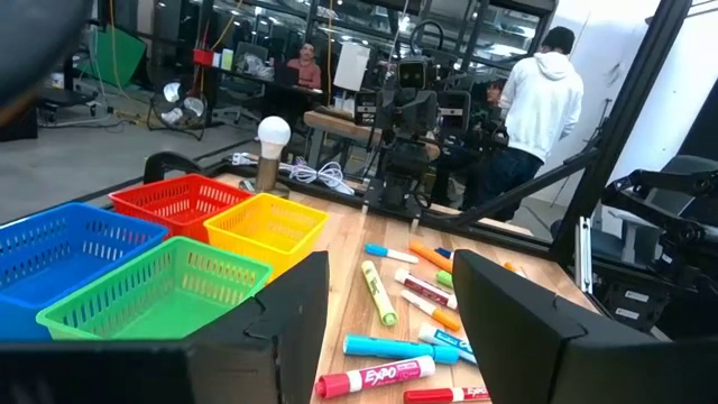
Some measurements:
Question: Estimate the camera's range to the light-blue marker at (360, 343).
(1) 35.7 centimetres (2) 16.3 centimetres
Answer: 1

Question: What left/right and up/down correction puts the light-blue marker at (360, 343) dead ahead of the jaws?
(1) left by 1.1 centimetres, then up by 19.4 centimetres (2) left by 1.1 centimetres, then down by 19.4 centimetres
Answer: 2

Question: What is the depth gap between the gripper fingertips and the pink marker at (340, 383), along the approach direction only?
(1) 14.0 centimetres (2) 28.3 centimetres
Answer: 1

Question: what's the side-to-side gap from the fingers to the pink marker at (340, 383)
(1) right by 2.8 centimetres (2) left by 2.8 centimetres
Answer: 2

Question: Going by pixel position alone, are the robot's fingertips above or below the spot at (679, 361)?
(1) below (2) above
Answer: 2

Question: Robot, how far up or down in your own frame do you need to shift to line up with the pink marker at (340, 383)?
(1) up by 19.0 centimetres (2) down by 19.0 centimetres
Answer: 2

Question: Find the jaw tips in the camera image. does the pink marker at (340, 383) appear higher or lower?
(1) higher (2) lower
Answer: 2

